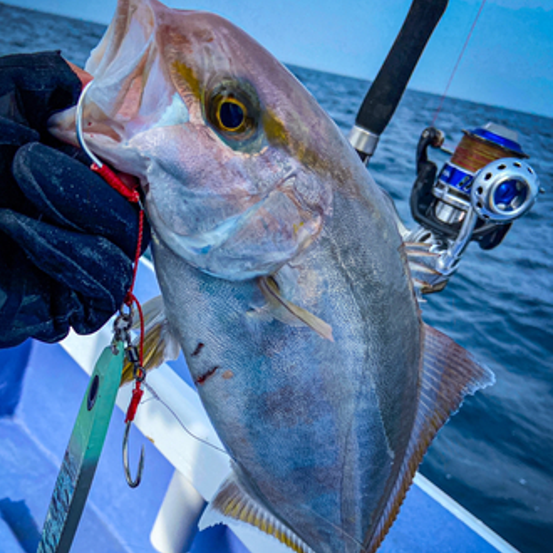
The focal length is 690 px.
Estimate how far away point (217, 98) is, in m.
0.237
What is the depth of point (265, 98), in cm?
24.5
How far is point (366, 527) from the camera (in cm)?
31.9
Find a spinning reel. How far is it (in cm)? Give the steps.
Pixel: (470, 193)
Edges: (426, 262), (513, 133)
Span in pixels = sqrt((513 - 426)^2 + (262 - 133)^2) = 156 px
Actual span ≈ 12.1 cm
Distance = focal length * actual span / span in pixels = 690 * 12.1 / 156 = 53.5 cm
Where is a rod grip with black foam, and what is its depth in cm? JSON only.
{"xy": [403, 57], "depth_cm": 53.0}
